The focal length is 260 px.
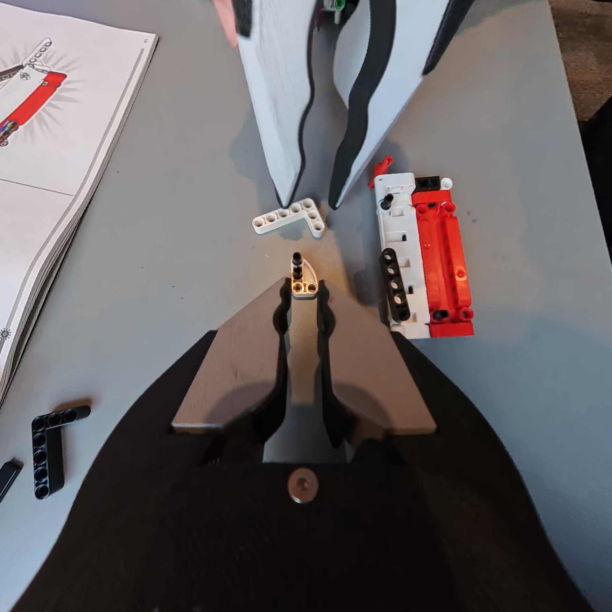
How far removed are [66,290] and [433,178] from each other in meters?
0.229

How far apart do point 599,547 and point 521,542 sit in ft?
0.528

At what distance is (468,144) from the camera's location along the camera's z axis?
0.173m

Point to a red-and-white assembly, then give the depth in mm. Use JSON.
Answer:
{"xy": [427, 255], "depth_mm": 150}

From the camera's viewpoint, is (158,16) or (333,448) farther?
(158,16)

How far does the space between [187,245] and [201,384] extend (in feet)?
0.364

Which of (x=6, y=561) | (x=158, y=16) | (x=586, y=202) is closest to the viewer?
(x=6, y=561)

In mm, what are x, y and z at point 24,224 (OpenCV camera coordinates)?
(-167, -48, 152)

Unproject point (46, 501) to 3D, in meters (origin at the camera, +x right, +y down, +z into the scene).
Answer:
(-0.133, 0.100, 0.131)

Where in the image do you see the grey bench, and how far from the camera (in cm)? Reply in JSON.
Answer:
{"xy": [185, 265], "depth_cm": 15.6}

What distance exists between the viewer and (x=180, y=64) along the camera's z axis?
0.600 feet

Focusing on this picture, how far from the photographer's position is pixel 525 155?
0.565 ft

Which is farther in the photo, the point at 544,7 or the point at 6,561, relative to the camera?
the point at 544,7

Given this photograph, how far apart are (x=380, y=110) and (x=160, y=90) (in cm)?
16.6

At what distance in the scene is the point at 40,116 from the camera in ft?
0.561

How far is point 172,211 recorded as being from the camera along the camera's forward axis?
16.2 cm

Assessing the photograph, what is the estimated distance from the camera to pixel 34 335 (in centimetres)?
14.7

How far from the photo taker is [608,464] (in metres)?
0.138

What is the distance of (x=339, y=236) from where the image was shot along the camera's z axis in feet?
0.528
